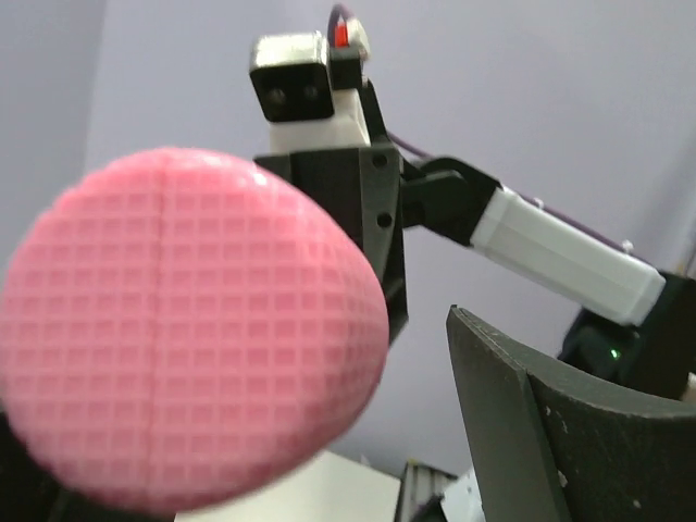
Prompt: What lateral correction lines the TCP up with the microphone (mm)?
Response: left 17

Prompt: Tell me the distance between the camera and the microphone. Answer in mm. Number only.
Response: 64

